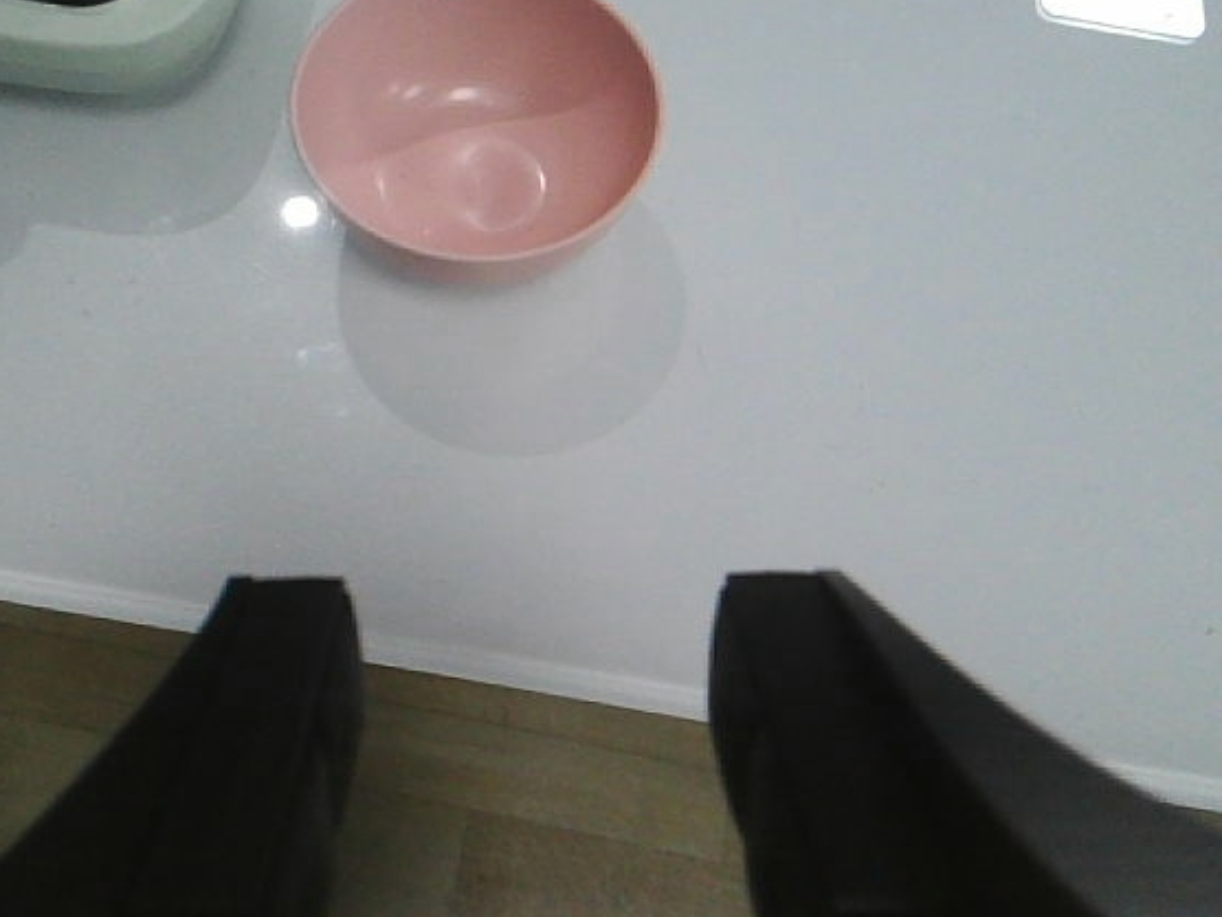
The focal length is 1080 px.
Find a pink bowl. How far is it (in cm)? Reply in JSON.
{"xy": [478, 102], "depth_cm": 44.5}
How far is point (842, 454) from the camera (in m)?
0.404
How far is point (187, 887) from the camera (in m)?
0.072
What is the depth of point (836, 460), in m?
0.403
